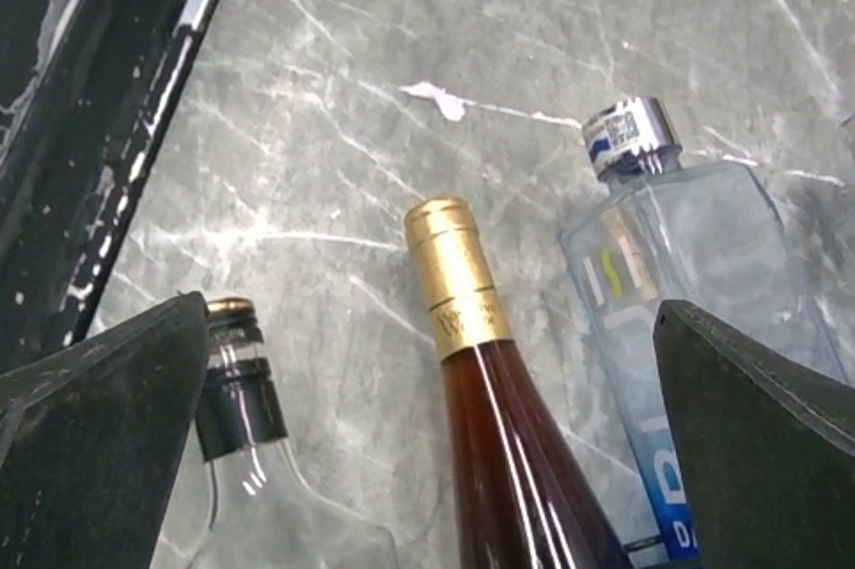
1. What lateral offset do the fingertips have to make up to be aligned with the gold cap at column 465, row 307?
right: 0.4 inches
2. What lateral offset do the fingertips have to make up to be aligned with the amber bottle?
right: 1.3 inches
